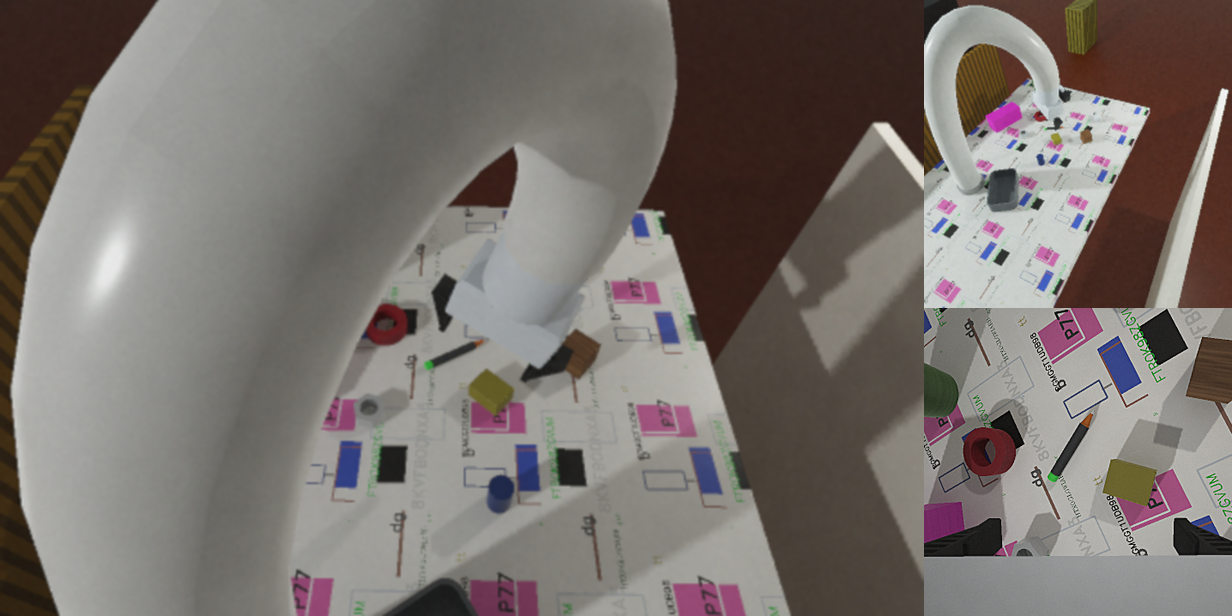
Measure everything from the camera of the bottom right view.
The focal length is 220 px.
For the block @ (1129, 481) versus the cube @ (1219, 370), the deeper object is the block.
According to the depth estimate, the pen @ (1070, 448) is 223 millimeters from the camera.
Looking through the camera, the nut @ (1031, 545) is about 238 millimeters away.
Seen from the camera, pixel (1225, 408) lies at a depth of 175 millimeters.
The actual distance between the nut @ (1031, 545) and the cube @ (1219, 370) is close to 232 millimeters.
